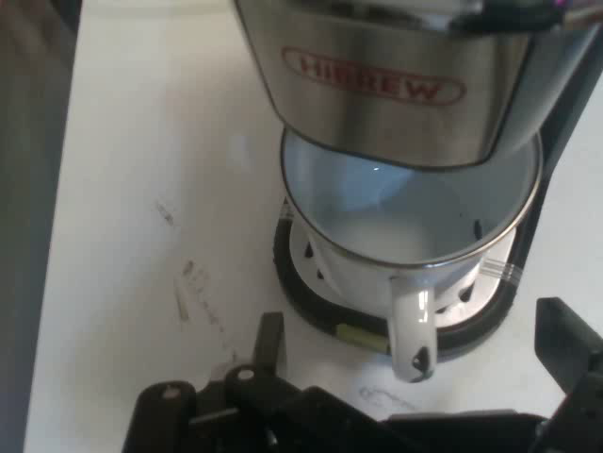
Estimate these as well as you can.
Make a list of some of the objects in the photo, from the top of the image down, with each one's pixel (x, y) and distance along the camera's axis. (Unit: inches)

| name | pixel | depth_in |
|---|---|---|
| silver coffee machine | [443, 88] | 3.9 |
| white enamel mug | [382, 235] | 10.3 |

